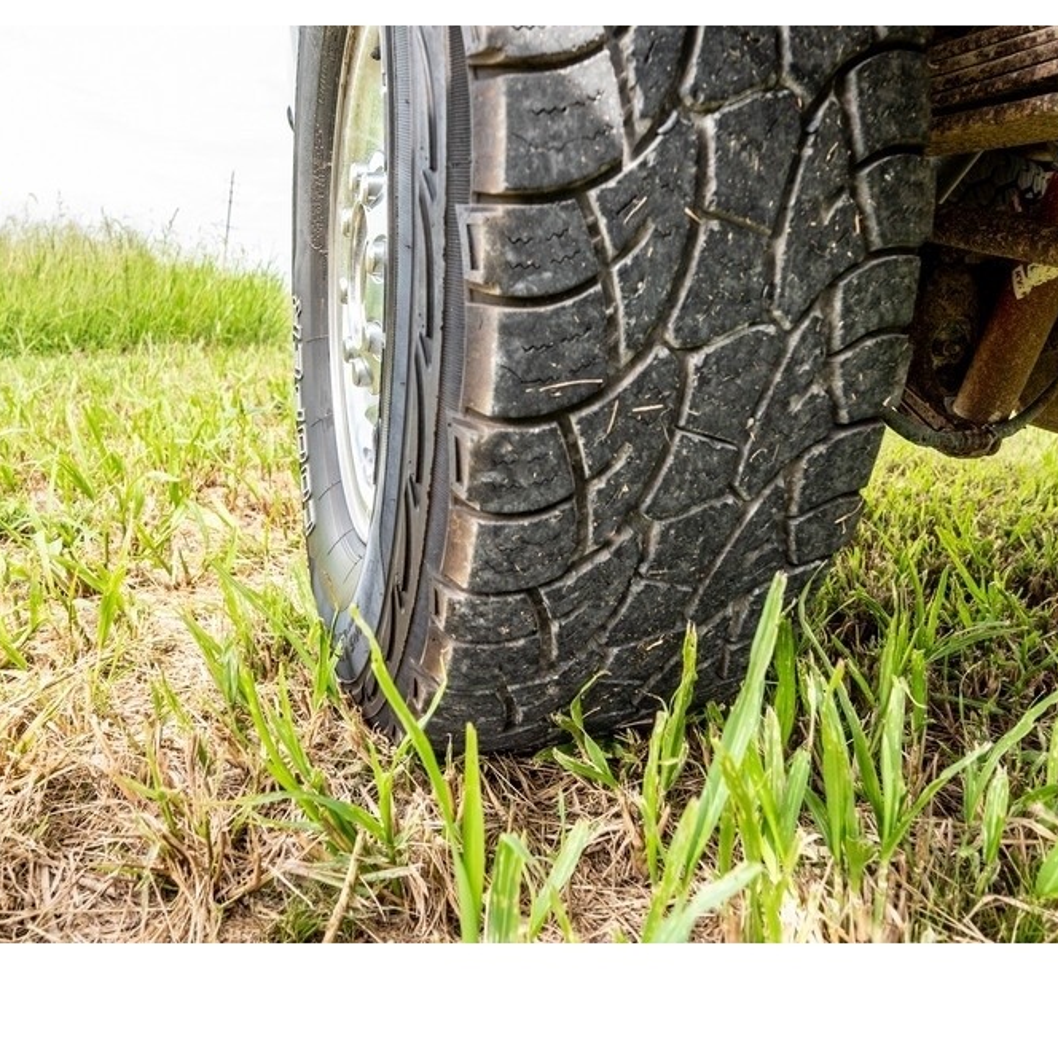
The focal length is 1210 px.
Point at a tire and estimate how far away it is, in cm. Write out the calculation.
Position in the image: (598, 349)
Endpoints: (431, 736), (740, 31)
Apparent span = √((740 - 431)² + (736 - 31)²) = 770 px
Physical span ≈ 39.5 cm
Depth = focal length · physical span / apparent span = 1210 · 39.5 / 770 = 62.1 cm
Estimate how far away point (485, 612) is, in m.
0.65
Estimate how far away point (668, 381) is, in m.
0.62
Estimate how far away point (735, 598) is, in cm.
70.7
